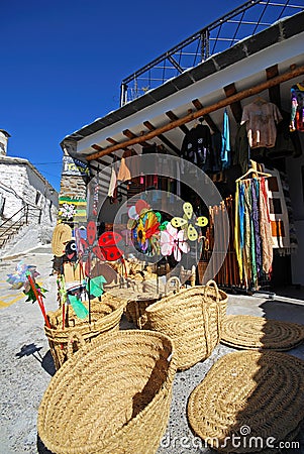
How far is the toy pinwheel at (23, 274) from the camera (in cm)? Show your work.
Endpoints: (12, 288), (35, 265)
Actual span ≈ 21.3 cm
Span in pixels = √((35 - 12)² + (288 - 265)²) = 33 px
Focal length ≈ 240 px
Distance = focal length · actual span / span in pixels = 240 · 21.3 / 33 = 154.9 cm
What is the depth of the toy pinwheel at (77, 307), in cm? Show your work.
Endpoints: (68, 294), (85, 318)
Actual span ≈ 18.3 cm
Span in pixels = √((85 - 68)² + (318 - 294)²) = 29 px
Distance = focal length · actual span / span in pixels = 240 · 18.3 / 29 = 151.4 cm
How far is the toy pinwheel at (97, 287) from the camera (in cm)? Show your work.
Endpoints: (96, 276), (96, 297)
Actual span ≈ 15.2 cm
Span in pixels = 297 - 276 = 21 px
Distance = focal length · actual span / span in pixels = 240 · 15.2 / 21 = 173.7 cm
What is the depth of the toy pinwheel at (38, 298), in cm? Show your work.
Endpoints: (29, 273), (50, 327)
Actual span ≈ 39.5 cm
Span in pixels = √((50 - 29)² + (327 - 273)²) = 58 px
Distance = focal length · actual span / span in pixels = 240 · 39.5 / 58 = 163.4 cm
